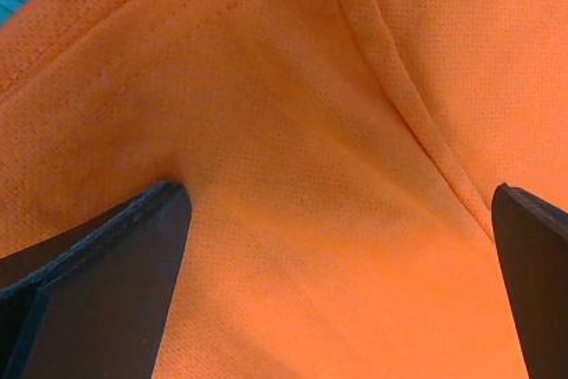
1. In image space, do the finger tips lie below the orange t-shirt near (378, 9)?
yes
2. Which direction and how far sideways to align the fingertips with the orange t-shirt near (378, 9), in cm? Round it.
1 centimetre to the right
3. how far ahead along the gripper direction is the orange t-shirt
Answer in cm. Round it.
4 centimetres
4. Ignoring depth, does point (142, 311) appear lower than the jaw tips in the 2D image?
yes
